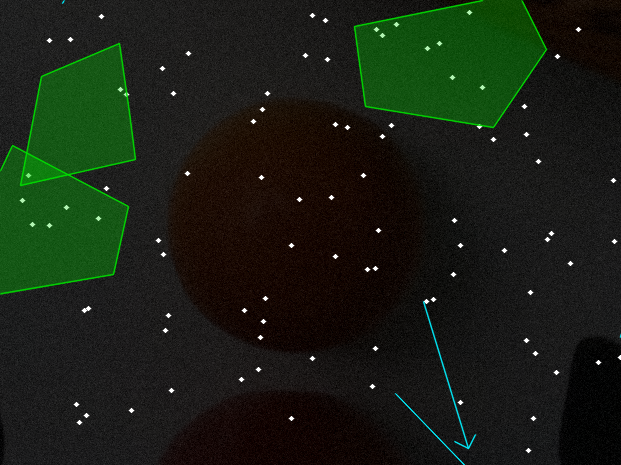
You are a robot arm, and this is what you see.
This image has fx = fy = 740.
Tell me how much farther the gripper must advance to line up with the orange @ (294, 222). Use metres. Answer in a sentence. In the gripper's forward direction, the gap from the tips to the orange @ (294, 222) measures 0.055 metres.
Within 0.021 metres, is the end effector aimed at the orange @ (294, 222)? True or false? True.
